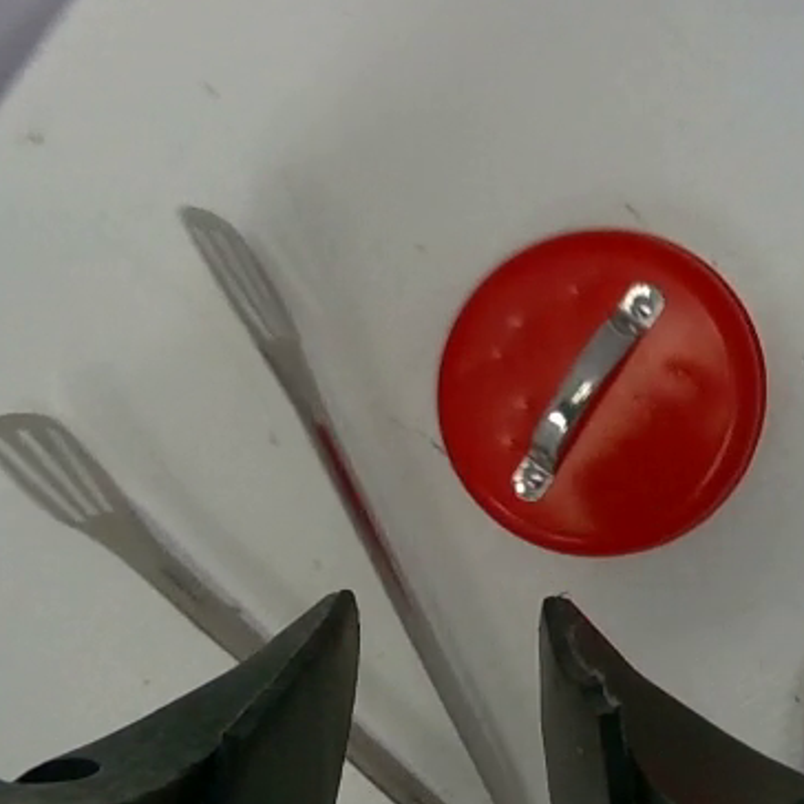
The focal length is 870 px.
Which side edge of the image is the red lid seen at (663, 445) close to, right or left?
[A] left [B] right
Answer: B
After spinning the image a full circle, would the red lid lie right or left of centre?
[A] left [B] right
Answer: B
